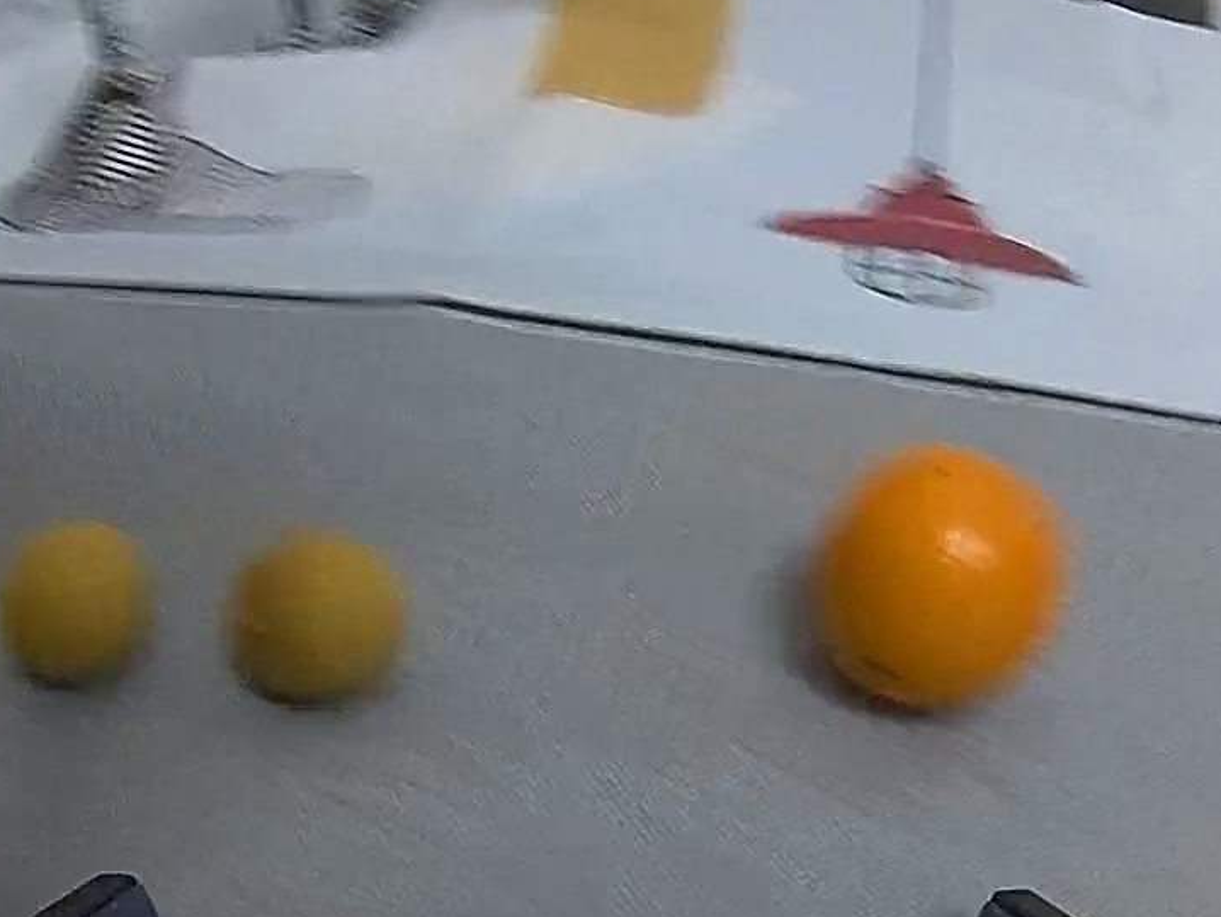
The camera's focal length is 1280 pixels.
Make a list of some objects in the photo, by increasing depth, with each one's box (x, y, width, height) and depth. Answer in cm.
- orange ball: [815, 446, 255, 265]; 17.6 cm
- small yellow ball: [224, 533, 182, 171]; 18.7 cm
- small yellow ball: [0, 522, 153, 164]; 19.7 cm

